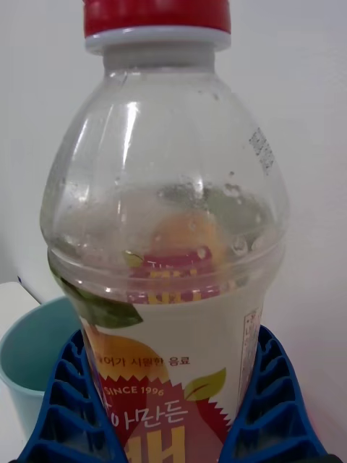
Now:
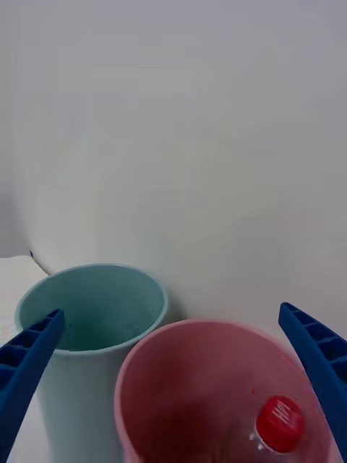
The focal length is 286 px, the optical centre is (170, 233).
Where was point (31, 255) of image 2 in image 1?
[19, 280]
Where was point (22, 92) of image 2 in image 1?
out of view
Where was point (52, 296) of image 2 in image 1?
[33, 331]
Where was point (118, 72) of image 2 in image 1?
[83, 101]
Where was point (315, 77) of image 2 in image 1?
[267, 103]
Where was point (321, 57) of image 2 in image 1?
[270, 84]
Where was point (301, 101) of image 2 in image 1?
[257, 126]
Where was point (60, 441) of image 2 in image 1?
out of view
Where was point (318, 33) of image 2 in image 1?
[265, 62]
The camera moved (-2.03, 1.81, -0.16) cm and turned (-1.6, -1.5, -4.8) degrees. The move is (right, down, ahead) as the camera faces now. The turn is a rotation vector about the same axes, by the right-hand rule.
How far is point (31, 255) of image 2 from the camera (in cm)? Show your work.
Same point in image 1: (19, 280)
Lens distortion: small
Corrected for the turn = (19, 280) rotated by (1.6, 1.5, 4.8) degrees = (26, 259)
Disparity in x = 26 - 31 = -5 px, too small to triangulate
Depth by eye ≈ 88.2 cm
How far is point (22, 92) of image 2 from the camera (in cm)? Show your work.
Same point in image 1: out of view, so can't triangulate
Depth by eye ≈ 62.0 cm
